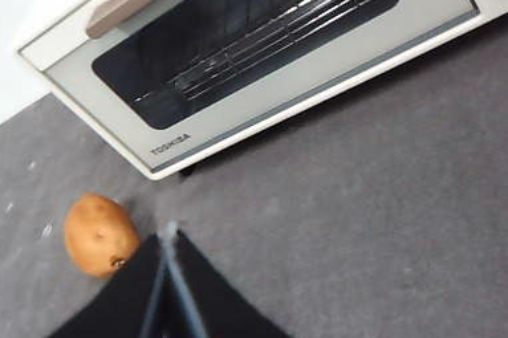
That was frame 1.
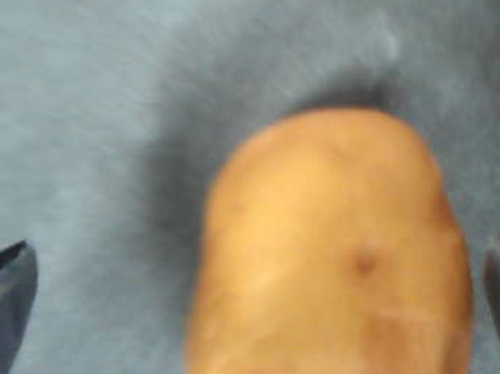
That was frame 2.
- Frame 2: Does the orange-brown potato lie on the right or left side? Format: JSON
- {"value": "right"}
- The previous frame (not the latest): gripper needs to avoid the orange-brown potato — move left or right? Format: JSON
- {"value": "right"}
